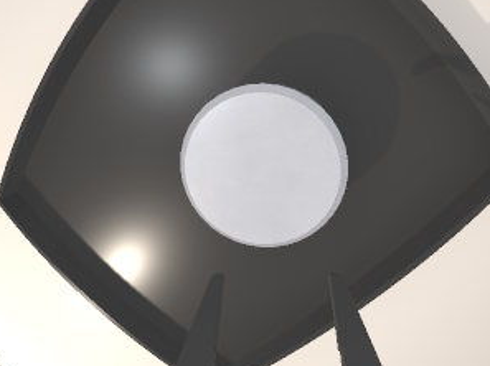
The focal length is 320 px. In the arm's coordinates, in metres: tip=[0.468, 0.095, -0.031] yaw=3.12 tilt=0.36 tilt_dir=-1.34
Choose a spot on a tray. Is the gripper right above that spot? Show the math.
Tray: at (205, 35)
Where the gripper would land: (285, 222)
Gap right in the picture ≈ -0.048 m
Gap up in the picture ≈ 0.098 m
Picture right, in the arm's axes = (cos(yaw), sin(yaw)) = (cos(3.12), sin(3.12)) = (-1.000, 0.022)
Picture up, in the arm's axes = (-sin(yaw), cos(yaw)) = (-0.022, -1.000)
Move = gap right × picture right + gap up × picture up = -0.048 × (-1.000, 0.022) + 0.098 × (-0.022, -1.000) = (0.046, -0.099) m
Target = tip + move = (0.468, 0.095) + (0.046, -0.099) = (0.514, -0.004) m
Distance to move = √(0.046² + (-0.099)²) = 0.109 m
Lined up (within 0.02 m)? 0.109 ≥ 0.02, so no
